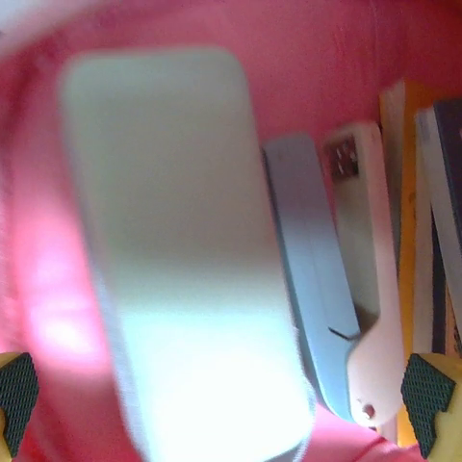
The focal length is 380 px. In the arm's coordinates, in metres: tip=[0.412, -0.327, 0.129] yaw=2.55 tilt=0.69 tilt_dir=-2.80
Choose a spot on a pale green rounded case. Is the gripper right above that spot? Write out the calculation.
Pale green rounded case: at (177, 250)
Where the gripper would land: (169, 342)
Gap right in the image ≈ 0.001 m
Gap up in the image ≈ 0.031 m
Image right, in the arm's axes = (cos(yaw), sin(yaw)) = (cos(2.55), sin(2.55)) = (-0.830, 0.558)
Image up, in the arm's axes = (-sin(yaw), cos(yaw)) = (-0.558, -0.830)
Move = gap right * image right + gap up * image up = 0.001 * (-0.830, 0.558) + 0.031 * (-0.558, -0.830) = (-0.018, -0.025) m
Goal = tip + move = (0.412, -0.327) + (-0.018, -0.025) = (0.394, -0.352) m
Length of the move = sqrt((-0.018)^2 + (-0.025)^2) = 0.031 m
Lined up (within 0.02 m)? 0.031 >= 0.02, so no
